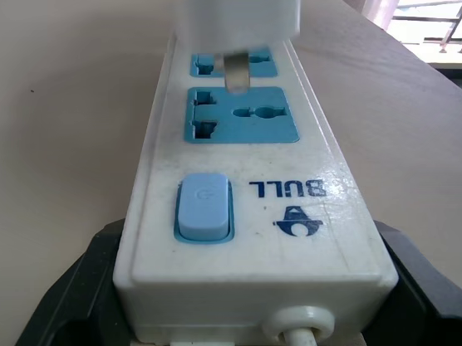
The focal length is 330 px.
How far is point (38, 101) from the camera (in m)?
0.171
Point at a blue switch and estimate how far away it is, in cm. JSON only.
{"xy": [204, 207], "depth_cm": 7.5}
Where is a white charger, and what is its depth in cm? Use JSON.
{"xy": [236, 20], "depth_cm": 6.3}
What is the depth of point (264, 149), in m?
0.094
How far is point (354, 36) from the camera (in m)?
0.273
